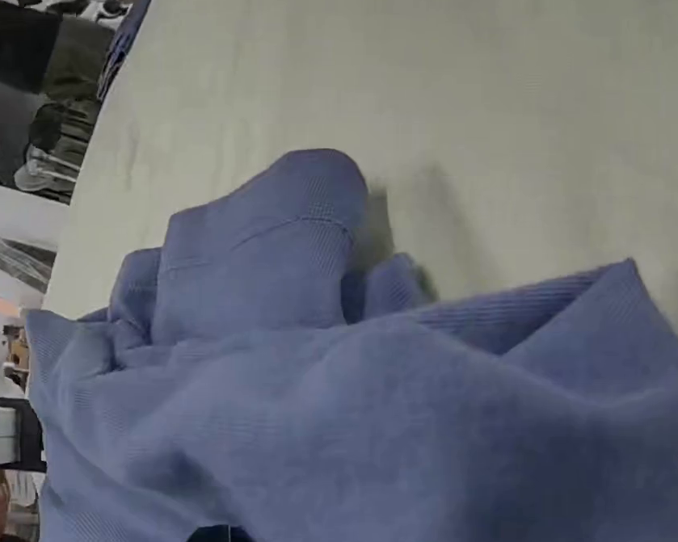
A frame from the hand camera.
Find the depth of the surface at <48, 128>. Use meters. 3.95 m
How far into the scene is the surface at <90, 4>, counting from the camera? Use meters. 3.04 m
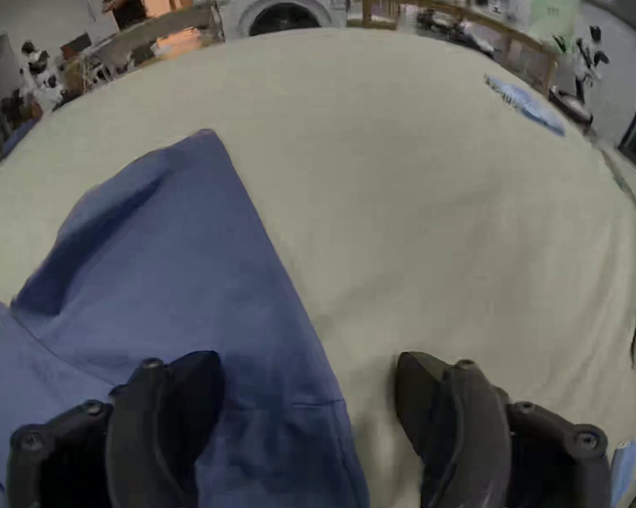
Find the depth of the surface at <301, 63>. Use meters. 0.28 m
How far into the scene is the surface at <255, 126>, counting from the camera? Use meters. 0.19 m
